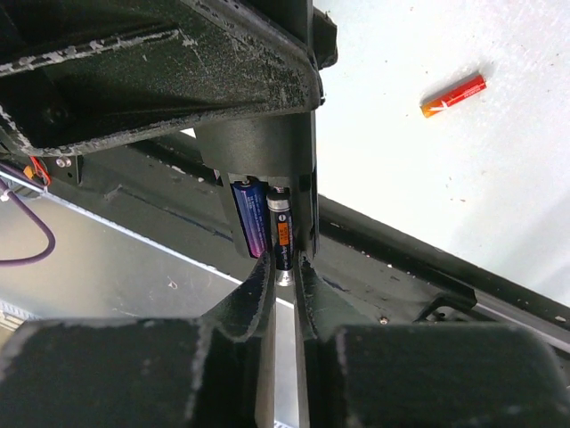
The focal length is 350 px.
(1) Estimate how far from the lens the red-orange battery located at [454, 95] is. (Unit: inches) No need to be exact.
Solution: 9 in.
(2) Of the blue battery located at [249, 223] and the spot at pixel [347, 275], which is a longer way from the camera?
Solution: The spot at pixel [347, 275] is the farther one.
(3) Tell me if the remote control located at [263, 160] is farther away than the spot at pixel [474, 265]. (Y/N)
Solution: N
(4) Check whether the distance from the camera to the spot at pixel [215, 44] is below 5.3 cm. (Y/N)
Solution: N
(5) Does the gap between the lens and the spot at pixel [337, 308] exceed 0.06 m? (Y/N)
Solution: Y
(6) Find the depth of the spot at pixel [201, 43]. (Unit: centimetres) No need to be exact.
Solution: It's 8 cm away.
